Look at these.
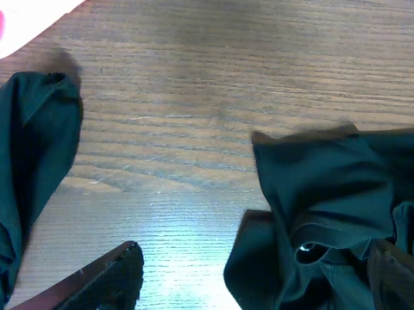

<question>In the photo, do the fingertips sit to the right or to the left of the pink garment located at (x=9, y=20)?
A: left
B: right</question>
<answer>B</answer>
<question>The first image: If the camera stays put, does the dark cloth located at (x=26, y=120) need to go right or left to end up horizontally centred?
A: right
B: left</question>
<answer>A</answer>
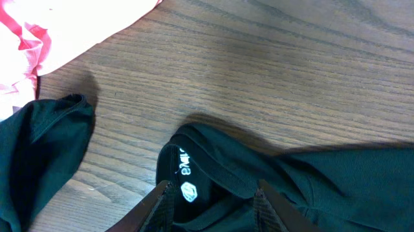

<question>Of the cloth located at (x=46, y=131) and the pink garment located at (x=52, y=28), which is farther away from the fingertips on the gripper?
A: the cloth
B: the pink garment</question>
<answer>B</answer>
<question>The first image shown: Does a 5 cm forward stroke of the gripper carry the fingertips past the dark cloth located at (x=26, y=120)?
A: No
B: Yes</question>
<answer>A</answer>
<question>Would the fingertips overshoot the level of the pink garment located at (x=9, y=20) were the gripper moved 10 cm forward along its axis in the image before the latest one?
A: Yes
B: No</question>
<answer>B</answer>
